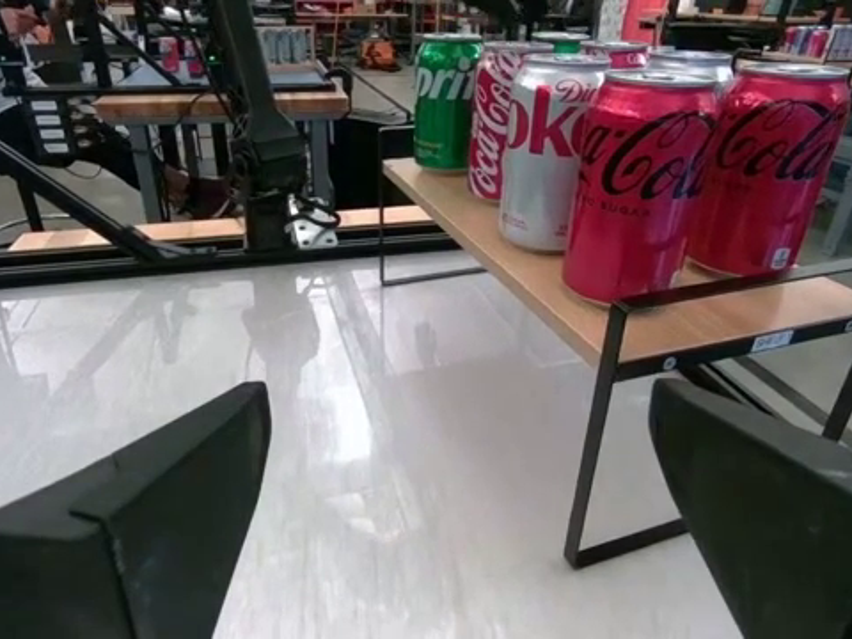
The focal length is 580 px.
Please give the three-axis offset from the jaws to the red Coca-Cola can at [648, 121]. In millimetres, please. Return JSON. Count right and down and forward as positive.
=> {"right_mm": 103, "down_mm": -49, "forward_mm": 193}
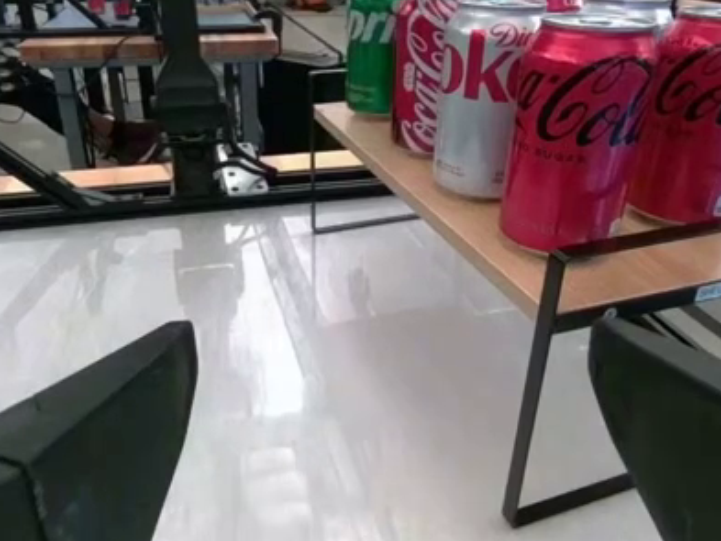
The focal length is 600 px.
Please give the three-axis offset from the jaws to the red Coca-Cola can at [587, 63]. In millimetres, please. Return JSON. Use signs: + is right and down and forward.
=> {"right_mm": 104, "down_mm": -44, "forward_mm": 193}
